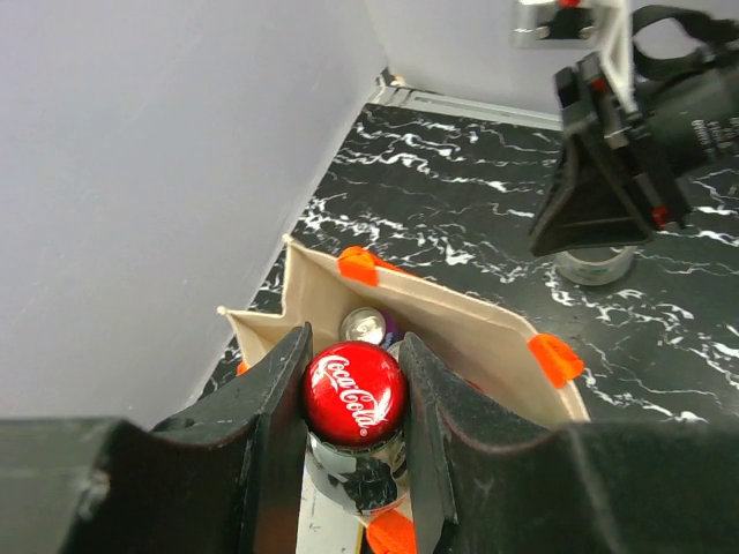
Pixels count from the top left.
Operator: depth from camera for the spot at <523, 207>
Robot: around 63.5 centimeters
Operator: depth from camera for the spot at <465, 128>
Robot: around 72.6 centimeters
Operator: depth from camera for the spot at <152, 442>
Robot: around 4.1 centimeters
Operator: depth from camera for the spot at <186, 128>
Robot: around 58.1 centimeters
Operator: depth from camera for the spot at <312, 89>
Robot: around 72.9 centimeters
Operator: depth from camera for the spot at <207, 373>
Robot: around 72.9 centimeters
